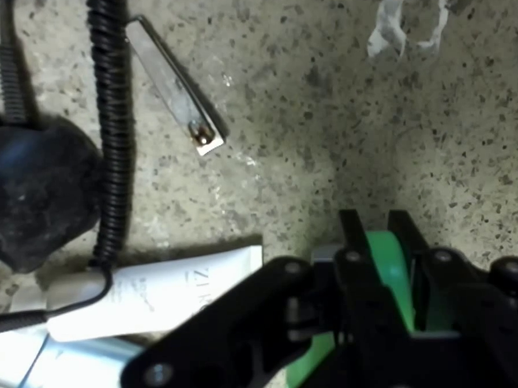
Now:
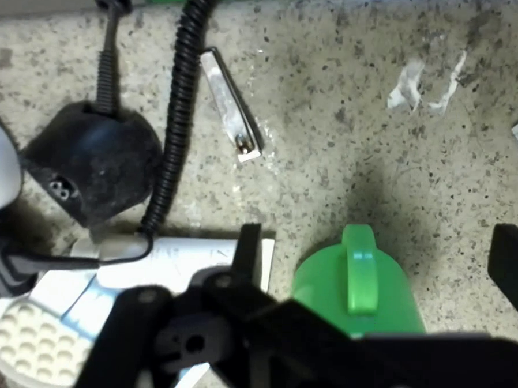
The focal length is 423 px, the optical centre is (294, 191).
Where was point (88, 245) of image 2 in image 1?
[33, 294]
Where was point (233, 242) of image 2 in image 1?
[213, 259]
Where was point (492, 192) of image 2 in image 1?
[510, 141]
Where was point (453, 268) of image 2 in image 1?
[479, 240]
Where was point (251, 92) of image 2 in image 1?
[198, 66]
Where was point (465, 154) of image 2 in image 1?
[472, 99]
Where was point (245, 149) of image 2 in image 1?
[203, 138]
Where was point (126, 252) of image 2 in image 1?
[79, 294]
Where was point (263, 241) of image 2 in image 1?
[249, 251]
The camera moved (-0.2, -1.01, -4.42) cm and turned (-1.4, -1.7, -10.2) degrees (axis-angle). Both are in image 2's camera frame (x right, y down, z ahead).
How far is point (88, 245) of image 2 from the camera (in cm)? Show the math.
In image 1: (33, 294)
Lens distortion: small
With the camera's turn undone = (33, 294) rotated by (1.4, 1.7, 10.2) degrees = (38, 236)
Parallax in x = 38 - 88 = -50 px
Pixels from centre = 38 - 294 = -256 px
Depth = (focal length × move right - pixels from centre × move ahead) / parallax = (423 × (-0.2) - (-256) × (-4.42)) / (-50) = (-84.6 - 1131.52) / (-50) = -1216.12 / (-50) = 24.3 cm
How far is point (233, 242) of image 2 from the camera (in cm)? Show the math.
In image 1: (213, 259)
Lens distortion: small
With the camera's turn undone = (213, 259) rotated by (1.4, 1.7, 10.2) degrees = (216, 234)
Parallax in x = 216 - 233 = -17 px
Pixels from centre = 216 - 294 = -78 px
Depth = (focal length × move right - pixels from centre × move ahead) / parallax = (423 × (-0.2) - (-78) × (-4.42)) / (-17) = (-84.6 - 344.76) / (-17) = -429.36 / (-17) = 25.3 cm
